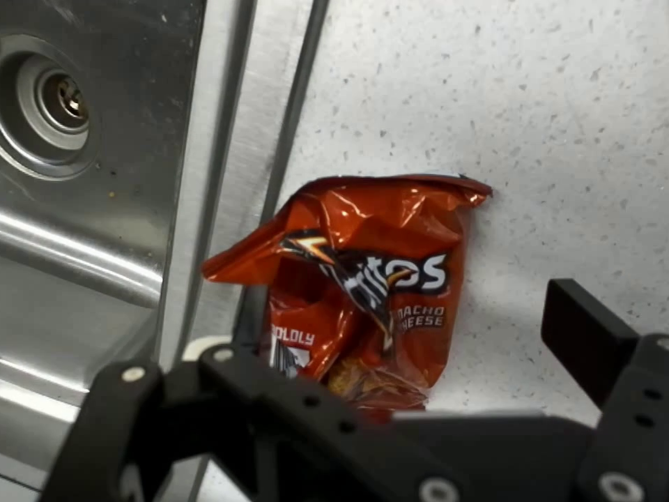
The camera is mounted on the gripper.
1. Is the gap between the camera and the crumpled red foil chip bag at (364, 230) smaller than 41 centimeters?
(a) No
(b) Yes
b
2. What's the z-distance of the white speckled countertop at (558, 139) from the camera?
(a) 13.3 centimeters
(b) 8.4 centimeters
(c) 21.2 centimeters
c
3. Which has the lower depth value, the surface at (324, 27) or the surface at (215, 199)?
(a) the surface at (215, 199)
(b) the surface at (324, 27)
b
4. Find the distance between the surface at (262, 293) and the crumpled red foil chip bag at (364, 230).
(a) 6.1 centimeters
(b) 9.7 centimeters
b
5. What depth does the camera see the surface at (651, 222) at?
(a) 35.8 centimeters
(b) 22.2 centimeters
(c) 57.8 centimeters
b
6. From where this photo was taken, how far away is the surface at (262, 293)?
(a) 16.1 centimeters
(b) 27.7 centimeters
b
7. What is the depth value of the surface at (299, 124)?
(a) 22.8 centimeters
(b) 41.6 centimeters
a
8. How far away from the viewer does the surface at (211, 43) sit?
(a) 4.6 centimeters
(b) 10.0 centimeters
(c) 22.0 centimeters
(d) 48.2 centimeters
c
